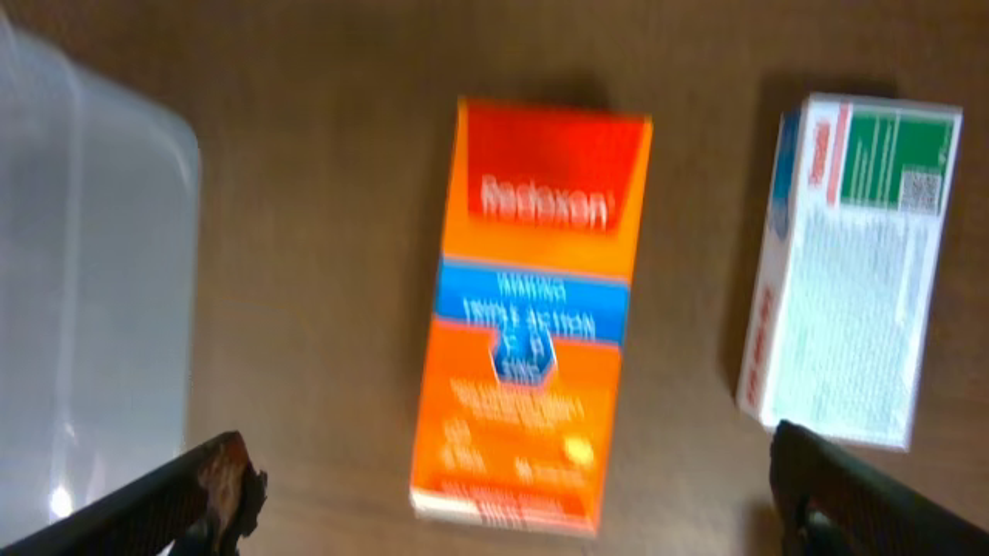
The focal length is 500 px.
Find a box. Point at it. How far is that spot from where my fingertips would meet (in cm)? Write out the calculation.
Where the fingertips would meet: pixel (488, 460), depth: about 9.5 cm
Box: pixel (547, 176), depth: about 17.6 cm
Ahead = object depth - fingertip depth = 17.6 - 9.5 = 8.1 cm
Right of the fingertips: about 2.0 cm
Down from the fingertips: about -7.0 cm
Distance = sqrt(ahead^2 + right^2 + down^2) = sqrt(8.1^2 + 2.0^2 + (-7.0)^2) = 10.9 cm
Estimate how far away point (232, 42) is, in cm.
23.3
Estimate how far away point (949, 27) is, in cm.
20.1
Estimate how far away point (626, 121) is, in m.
0.174
